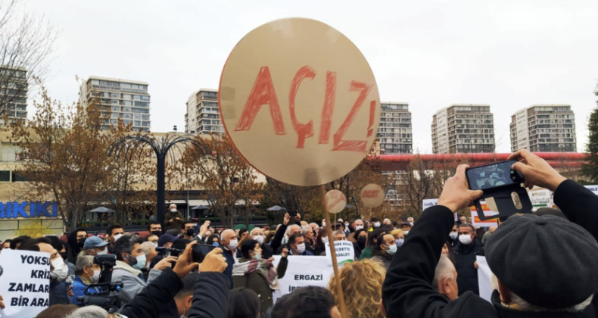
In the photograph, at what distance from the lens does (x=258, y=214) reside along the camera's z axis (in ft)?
152

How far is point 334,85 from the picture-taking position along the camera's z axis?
313cm

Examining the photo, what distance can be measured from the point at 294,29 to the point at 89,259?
4354mm

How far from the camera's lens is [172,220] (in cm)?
1196

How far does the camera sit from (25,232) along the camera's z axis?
26594 millimetres

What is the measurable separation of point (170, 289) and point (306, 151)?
116 centimetres

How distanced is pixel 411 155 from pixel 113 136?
3355cm

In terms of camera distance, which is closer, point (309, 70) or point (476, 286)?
point (309, 70)

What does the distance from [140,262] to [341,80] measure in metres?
4.63

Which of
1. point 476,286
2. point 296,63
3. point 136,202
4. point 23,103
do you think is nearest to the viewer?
point 296,63

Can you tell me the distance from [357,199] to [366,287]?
31.6 m

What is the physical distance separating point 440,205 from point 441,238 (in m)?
0.13

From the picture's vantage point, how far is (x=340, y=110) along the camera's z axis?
3135 millimetres

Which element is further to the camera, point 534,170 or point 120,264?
point 120,264

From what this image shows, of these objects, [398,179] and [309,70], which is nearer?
[309,70]

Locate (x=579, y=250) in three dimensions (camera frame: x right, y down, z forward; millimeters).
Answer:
(794, 260, 1381)

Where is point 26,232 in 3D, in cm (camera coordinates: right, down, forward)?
(-1466, 398, 2630)

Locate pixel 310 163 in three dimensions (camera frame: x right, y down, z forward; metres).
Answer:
(0.07, 0.03, 3.01)

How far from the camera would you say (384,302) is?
1.75 metres

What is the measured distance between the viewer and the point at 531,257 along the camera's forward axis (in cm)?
137

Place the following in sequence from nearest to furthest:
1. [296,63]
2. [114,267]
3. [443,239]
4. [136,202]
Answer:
[443,239]
[296,63]
[114,267]
[136,202]

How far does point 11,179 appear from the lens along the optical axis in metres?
43.5

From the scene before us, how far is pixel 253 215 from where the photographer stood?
44.1 m
